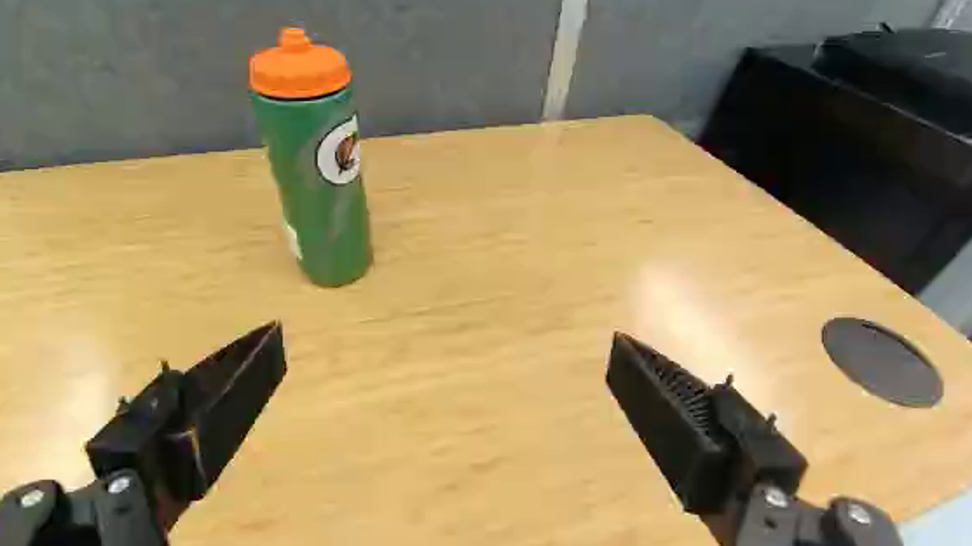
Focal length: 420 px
Sanity check: how long is the green bottle at (302, 102) really? No need to be exact. -> 215 mm.
will need to grip the green bottle at (302, 102), how wide is it
No need to be exact. -> 67 mm.
